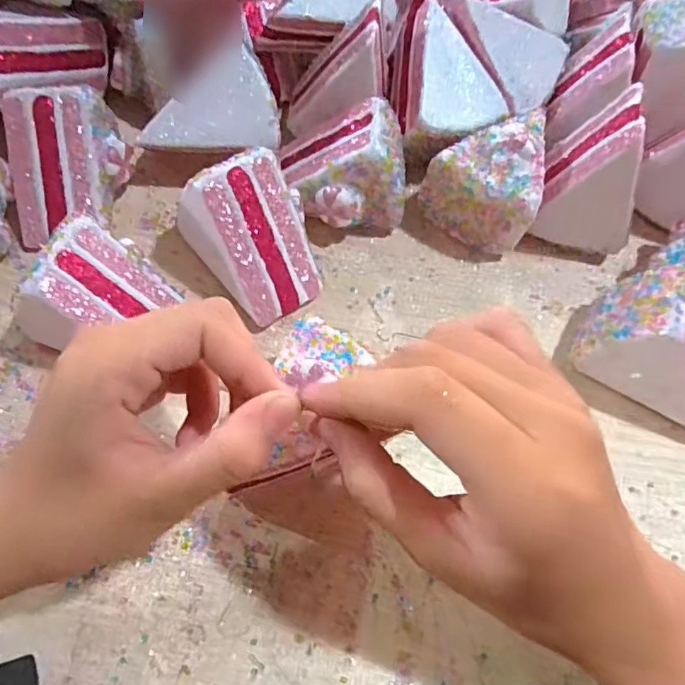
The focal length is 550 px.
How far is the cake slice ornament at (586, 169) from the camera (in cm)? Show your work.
Edge pixels: (634, 83), (594, 254)
Actual span ≈ 10.3 cm
Span in pixels = √((634 - 594)² + (254 - 83)²) = 176 px
Depth = focal length × actual span / span in pixels = 550 × 10.3 / 176 = 32.2 cm
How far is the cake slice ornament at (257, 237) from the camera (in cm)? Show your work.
Edge pixels: (215, 164), (285, 316)
Actual span ≈ 9.2 cm
Span in pixels = √((285 - 215)² + (316 - 164)²) = 167 px
Depth = focal length × actual span / span in pixels = 550 × 9.2 / 167 = 30.3 cm
